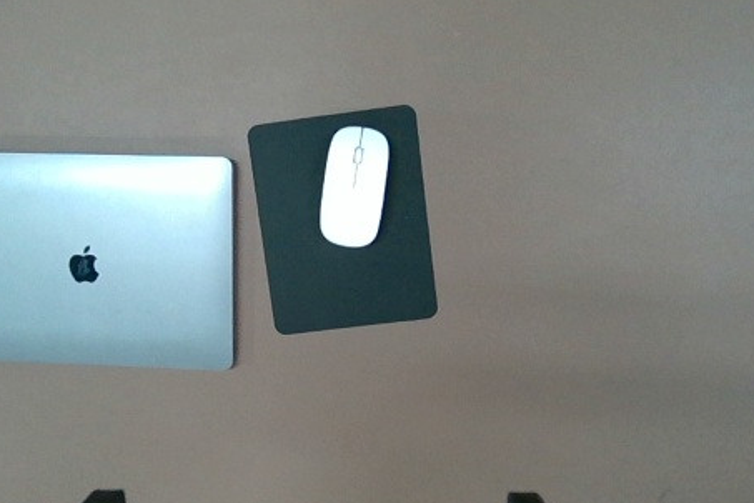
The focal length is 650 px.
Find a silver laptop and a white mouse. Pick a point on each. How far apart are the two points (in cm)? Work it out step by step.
Silver laptop: pixel (79, 258), depth ≈ 64.3 cm
White mouse: pixel (357, 165), depth ≈ 60.7 cm
Difference in the image plane ≈ 29.1 cm
Depth difference = 64.3 - 60.7 = 3.6 cm
Total distance = √(difference in the image plane² + depth difference²) = √(29.1² + 3.6²) = 29.3 cm
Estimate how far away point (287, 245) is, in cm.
63.7
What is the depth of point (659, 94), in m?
0.605
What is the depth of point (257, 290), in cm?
64.5
